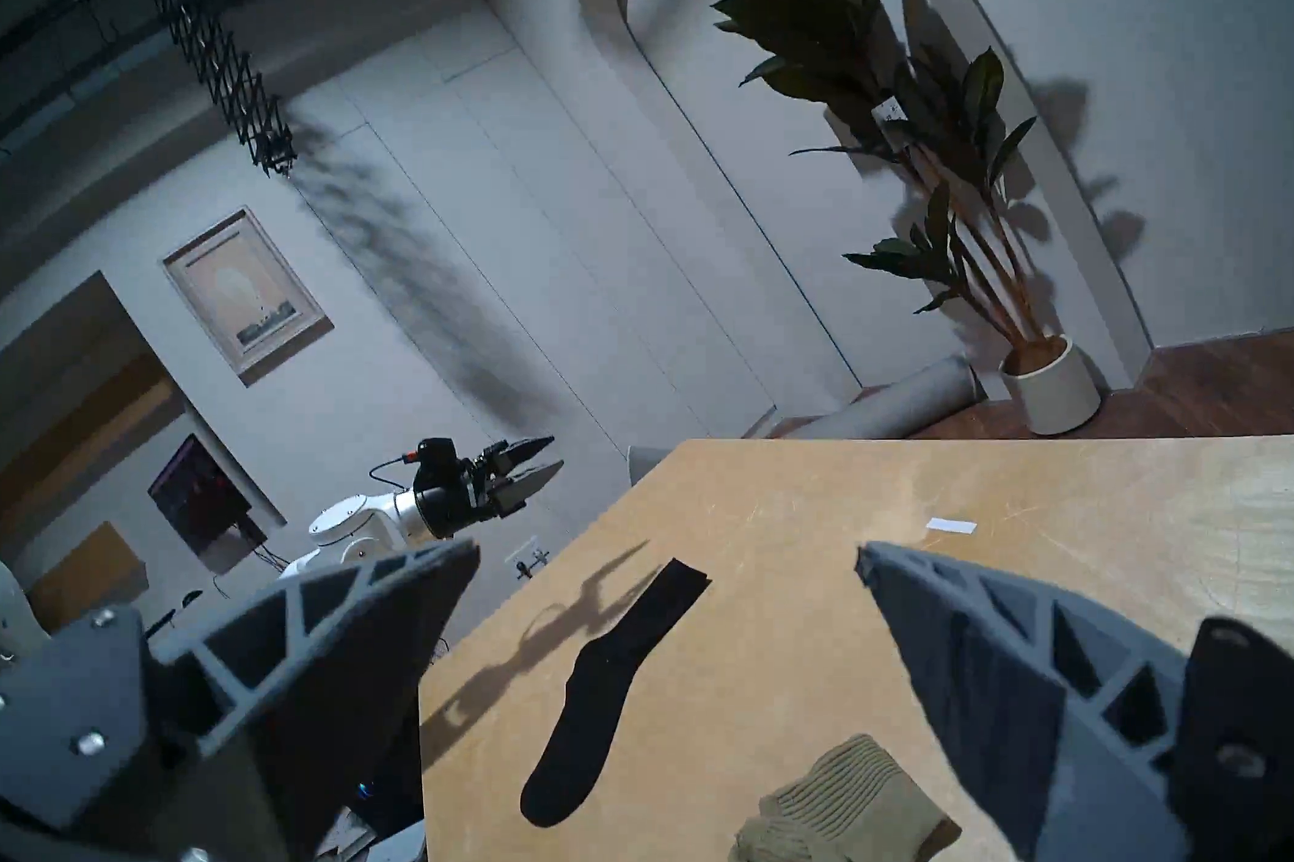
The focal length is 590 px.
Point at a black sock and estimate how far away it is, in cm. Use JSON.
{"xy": [614, 694], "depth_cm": 53.2}
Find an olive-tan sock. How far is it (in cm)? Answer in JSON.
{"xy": [835, 834], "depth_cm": 27.8}
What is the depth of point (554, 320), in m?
2.62
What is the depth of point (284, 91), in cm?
221.9
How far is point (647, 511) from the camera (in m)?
0.89
